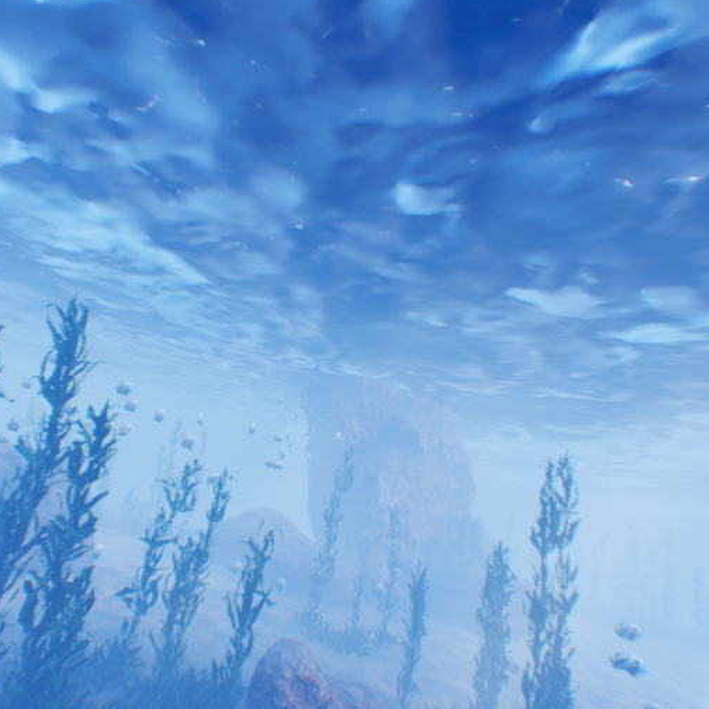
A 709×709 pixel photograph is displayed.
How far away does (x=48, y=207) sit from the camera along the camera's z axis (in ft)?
48.6

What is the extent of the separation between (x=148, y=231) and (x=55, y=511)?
12467 millimetres

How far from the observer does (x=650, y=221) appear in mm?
10790

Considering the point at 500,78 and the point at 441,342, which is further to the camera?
the point at 441,342

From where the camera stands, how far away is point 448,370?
23.7 meters

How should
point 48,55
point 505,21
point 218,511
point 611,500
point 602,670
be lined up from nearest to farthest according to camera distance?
point 505,21 < point 48,55 < point 218,511 < point 602,670 < point 611,500

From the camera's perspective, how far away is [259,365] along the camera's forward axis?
3014cm

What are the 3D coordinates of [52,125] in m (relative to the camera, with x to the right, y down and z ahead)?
(-7.46, -5.59, 10.98)

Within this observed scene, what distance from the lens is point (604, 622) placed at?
1427 inches

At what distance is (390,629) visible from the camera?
20219 mm

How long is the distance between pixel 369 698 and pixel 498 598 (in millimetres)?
4536

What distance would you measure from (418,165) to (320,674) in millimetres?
11774

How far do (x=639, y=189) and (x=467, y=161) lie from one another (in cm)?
350

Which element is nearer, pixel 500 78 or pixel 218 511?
pixel 500 78

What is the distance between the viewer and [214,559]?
25417 millimetres

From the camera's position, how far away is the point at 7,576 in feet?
27.3

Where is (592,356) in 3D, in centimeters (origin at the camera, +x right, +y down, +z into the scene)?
(929, 18, 1854)

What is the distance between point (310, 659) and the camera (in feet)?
33.4

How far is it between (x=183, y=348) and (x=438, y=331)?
1844 centimetres

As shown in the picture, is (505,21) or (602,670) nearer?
(505,21)

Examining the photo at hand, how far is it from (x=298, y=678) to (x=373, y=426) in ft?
60.4

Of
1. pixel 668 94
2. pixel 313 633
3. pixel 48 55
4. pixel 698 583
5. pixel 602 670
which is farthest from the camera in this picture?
pixel 698 583

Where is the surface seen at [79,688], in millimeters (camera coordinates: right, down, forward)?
(-6349, 7716, 9377)
